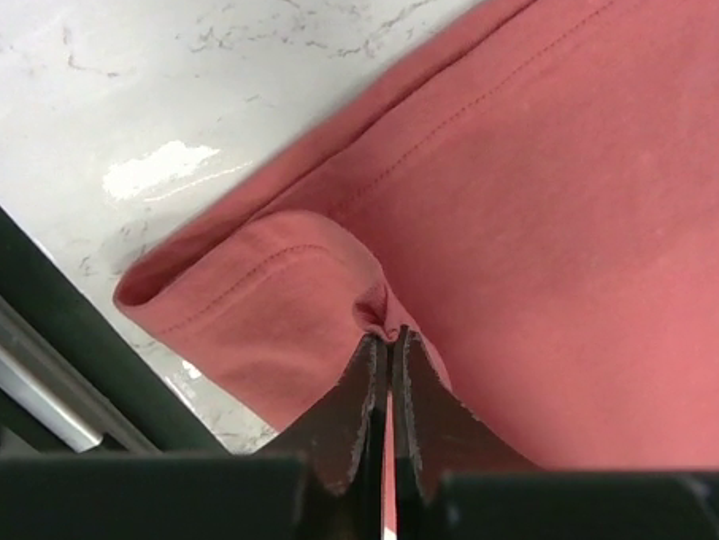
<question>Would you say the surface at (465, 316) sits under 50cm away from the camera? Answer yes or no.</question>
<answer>yes</answer>
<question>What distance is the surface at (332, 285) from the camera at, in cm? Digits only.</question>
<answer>20.1</answer>
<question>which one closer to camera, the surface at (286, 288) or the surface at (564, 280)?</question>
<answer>surface at (286, 288)</answer>
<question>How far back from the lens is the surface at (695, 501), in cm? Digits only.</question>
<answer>3.1</answer>
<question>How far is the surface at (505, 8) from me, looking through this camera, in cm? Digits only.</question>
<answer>16.8</answer>
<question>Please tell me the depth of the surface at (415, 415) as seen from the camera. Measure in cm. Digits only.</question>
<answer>9.4</answer>
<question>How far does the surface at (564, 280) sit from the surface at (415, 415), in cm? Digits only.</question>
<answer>15.3</answer>
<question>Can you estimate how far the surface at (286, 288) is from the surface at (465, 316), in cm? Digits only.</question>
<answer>7.0</answer>
